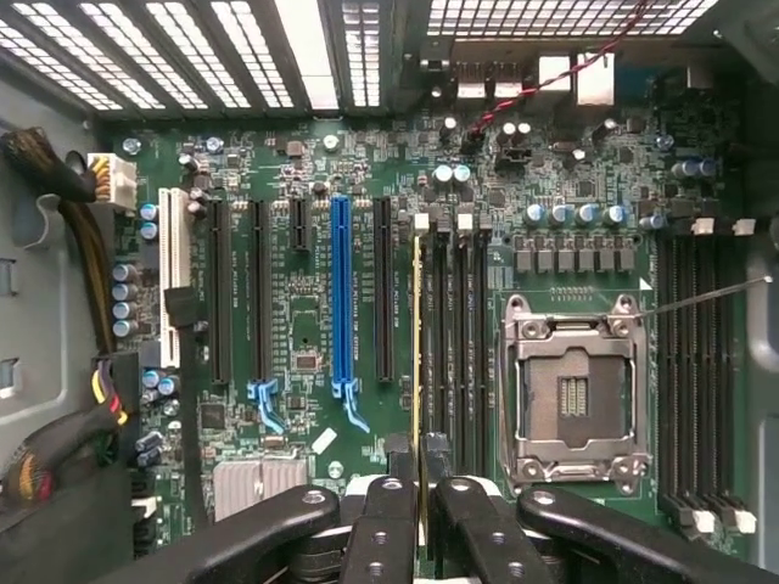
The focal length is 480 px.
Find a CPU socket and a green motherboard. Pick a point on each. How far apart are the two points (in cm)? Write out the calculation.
CPU socket: pixel (575, 371), depth ≈ 23.9 cm
Green motherboard: pixel (544, 224), depth ≈ 24.1 cm
Offset in the image plane ≈ 7.5 cm
Depth offset = 24.1 - 23.9 = 0.2 cm
Total distance = √(offset in the image plane² + depth offset²) = √(7.5² + 0.2²) = 7.5 cm
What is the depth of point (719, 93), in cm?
24.3
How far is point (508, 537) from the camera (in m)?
0.085
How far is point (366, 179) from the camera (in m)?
0.241
